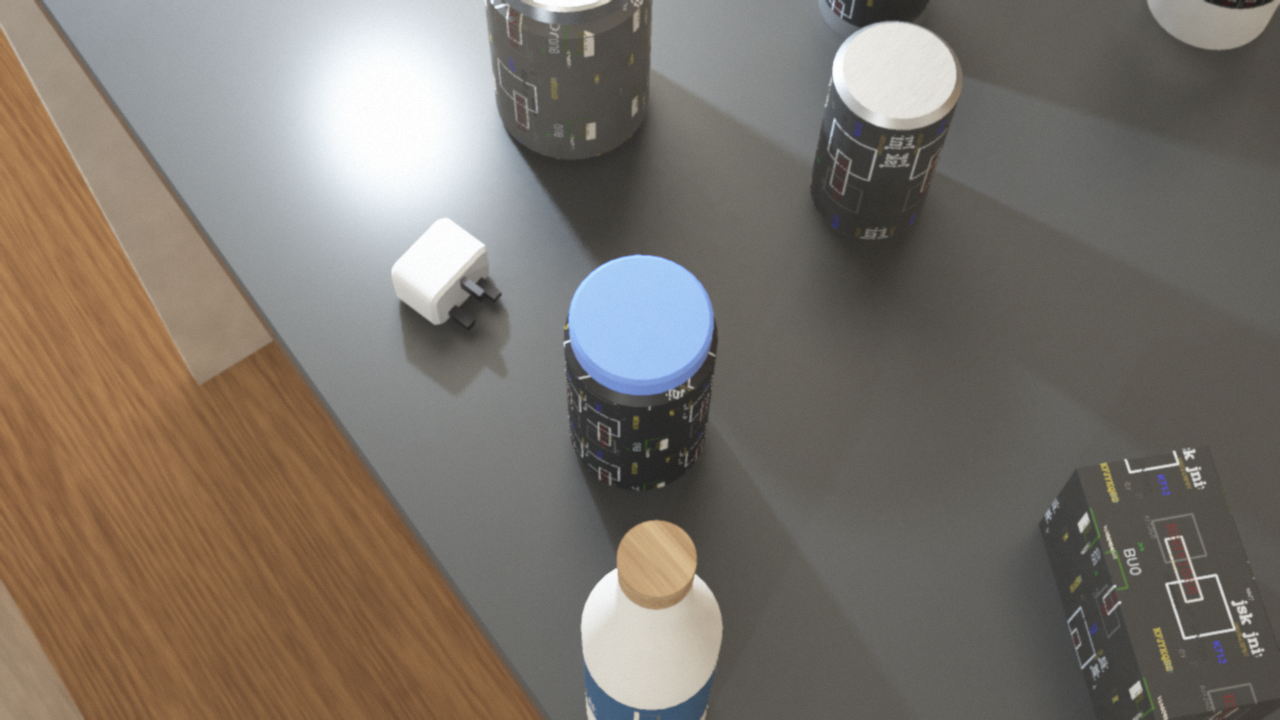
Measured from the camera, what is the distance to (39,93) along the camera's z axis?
1382 mm

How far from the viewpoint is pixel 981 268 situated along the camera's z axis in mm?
954

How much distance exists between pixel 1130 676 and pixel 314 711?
1.142m

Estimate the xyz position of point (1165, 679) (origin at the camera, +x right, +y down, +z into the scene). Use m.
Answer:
(0.239, 0.145, 0.773)

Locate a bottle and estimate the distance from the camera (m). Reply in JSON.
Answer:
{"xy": [651, 631], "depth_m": 0.673}

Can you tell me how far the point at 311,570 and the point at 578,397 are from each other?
3.529ft

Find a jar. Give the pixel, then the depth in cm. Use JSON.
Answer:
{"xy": [639, 371], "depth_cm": 77.5}

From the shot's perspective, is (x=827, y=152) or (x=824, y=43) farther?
(x=824, y=43)

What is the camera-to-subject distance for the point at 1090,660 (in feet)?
2.763

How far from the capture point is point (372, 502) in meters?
1.855

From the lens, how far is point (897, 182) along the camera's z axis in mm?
901

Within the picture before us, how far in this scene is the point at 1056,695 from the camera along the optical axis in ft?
2.798

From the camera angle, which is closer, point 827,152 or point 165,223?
point 827,152

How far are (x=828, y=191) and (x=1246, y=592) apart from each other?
0.305 meters

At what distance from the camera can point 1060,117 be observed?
3.271ft

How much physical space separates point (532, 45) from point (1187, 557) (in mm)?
412

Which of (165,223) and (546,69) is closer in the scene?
(546,69)

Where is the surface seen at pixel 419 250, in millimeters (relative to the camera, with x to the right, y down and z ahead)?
(-119, -59, 915)

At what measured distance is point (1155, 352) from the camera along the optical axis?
934mm
